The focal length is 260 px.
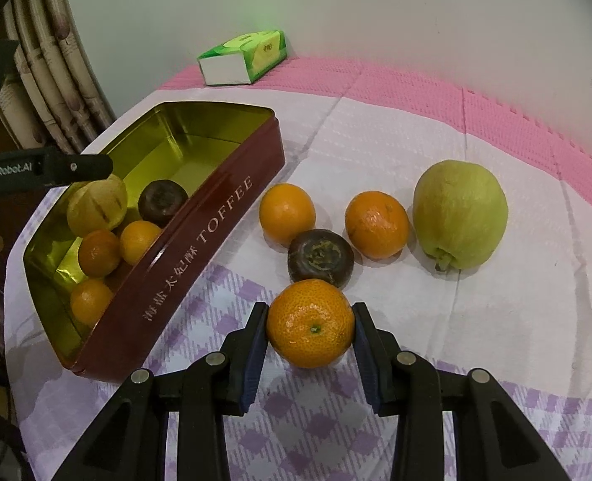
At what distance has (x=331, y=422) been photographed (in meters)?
0.110

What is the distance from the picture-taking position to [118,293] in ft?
0.360

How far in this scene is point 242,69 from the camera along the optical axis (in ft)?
1.039

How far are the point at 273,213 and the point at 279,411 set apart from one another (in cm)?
11.4

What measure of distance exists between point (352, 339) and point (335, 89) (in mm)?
310

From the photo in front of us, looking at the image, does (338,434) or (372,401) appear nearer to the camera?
(372,401)

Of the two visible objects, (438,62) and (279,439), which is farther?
(438,62)

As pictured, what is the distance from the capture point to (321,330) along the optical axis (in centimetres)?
9.5

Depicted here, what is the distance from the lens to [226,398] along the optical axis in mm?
63

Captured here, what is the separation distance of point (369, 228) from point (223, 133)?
182 mm

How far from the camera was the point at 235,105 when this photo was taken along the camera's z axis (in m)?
0.200

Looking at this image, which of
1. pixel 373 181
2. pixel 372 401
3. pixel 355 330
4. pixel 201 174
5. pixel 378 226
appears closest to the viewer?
pixel 372 401

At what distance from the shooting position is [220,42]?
1.344 feet

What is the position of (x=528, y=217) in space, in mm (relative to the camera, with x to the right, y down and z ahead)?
(206, -22, 159)

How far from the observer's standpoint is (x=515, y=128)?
230 millimetres

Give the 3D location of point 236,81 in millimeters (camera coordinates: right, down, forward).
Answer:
(-94, -245, 339)

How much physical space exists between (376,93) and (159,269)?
1.016 ft

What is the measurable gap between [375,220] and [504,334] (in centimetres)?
11.6

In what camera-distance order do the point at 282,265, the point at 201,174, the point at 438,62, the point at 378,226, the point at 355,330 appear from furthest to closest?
the point at 438,62 → the point at 201,174 → the point at 282,265 → the point at 378,226 → the point at 355,330

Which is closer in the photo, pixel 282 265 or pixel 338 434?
pixel 338 434

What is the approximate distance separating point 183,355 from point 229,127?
0.660 ft

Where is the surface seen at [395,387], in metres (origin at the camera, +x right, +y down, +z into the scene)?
(0.030, 0.045, 0.066)

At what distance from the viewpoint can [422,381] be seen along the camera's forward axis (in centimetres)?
6.1
